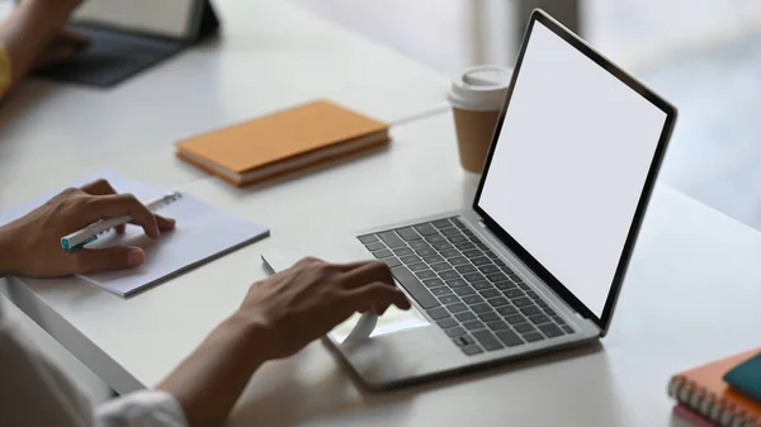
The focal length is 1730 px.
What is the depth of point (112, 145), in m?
2.06
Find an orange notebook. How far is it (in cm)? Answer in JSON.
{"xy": [283, 141], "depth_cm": 195.8}
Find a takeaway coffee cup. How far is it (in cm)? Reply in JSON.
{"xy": [477, 110], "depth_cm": 180.4}
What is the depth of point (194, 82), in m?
2.23
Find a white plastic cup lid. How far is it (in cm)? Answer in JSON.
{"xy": [481, 88], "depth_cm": 180.7}
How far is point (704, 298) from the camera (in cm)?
156.1
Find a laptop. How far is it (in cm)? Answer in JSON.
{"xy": [518, 227], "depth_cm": 165.5}
